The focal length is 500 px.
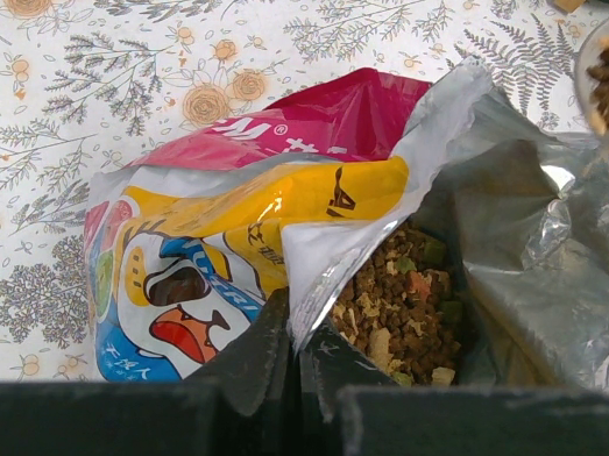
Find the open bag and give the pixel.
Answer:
(395,308)

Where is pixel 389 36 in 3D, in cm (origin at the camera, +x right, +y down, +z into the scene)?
(7.8, -17.5, 46.0)

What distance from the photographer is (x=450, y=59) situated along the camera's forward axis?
0.46 meters

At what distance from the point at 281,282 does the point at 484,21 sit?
428mm

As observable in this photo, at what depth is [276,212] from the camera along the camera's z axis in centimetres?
14.4

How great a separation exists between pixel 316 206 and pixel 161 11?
373 mm

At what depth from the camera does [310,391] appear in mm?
76

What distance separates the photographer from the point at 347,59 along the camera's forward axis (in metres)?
0.45

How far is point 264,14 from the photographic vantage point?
1.480 feet

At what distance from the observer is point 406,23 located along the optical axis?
465mm

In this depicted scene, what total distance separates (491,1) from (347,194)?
16.92 inches

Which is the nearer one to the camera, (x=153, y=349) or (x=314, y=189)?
(x=314, y=189)

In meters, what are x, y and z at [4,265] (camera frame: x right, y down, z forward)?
(-0.231, 0.029, 0.381)

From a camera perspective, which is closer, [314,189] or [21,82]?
[314,189]

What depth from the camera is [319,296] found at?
0.366 feet

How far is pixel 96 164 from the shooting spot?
406 mm

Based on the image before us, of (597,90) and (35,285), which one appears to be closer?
(597,90)
